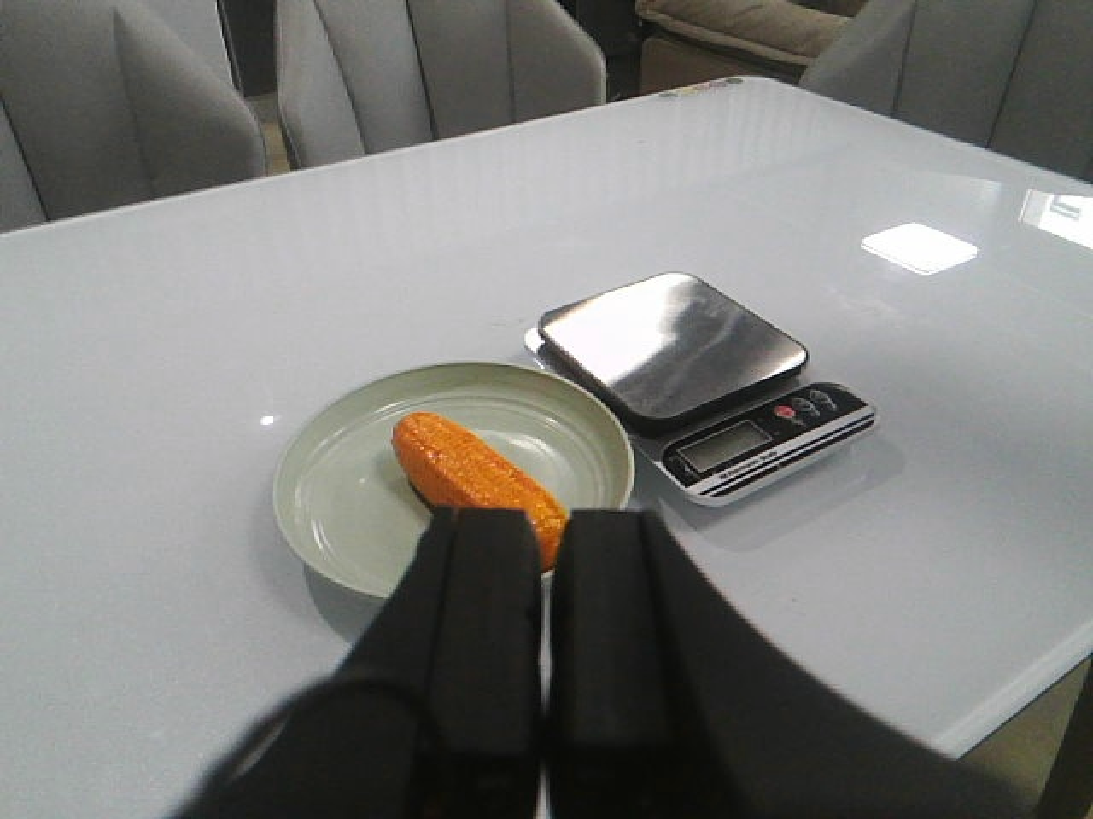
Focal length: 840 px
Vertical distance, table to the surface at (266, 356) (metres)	0.000
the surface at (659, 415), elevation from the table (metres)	0.039
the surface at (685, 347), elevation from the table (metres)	0.039
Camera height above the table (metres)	0.340
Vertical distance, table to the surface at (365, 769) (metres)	0.278
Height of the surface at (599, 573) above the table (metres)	0.263
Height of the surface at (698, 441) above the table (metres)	0.026
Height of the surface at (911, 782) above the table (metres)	0.280
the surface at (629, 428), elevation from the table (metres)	0.028
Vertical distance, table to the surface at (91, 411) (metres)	0.000
